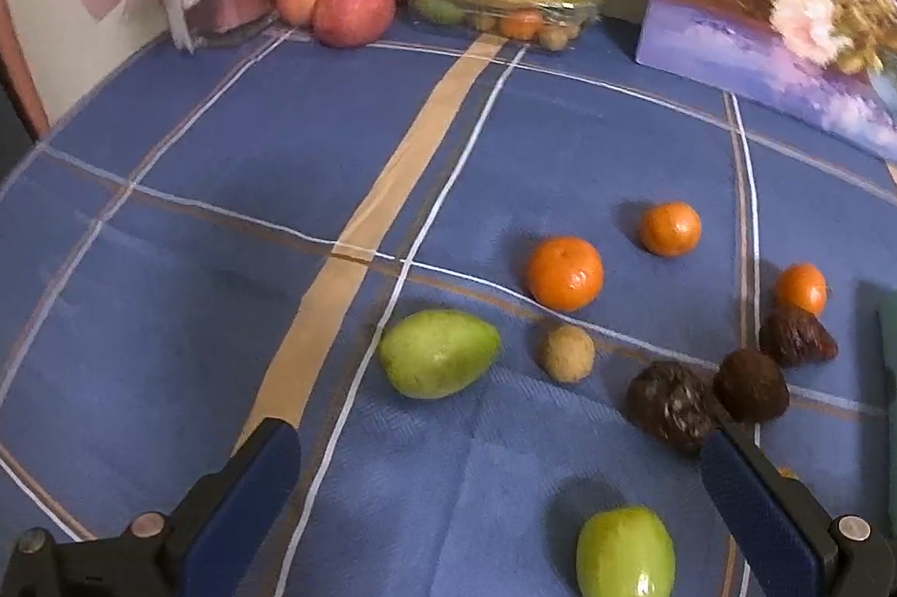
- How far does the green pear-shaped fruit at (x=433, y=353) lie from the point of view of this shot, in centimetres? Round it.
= 19
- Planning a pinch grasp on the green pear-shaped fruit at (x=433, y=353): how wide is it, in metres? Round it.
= 0.05
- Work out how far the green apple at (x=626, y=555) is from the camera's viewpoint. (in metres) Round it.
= 0.15
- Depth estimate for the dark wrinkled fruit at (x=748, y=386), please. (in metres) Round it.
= 0.20
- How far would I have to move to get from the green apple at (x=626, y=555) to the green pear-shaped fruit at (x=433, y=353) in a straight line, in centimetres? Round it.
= 11
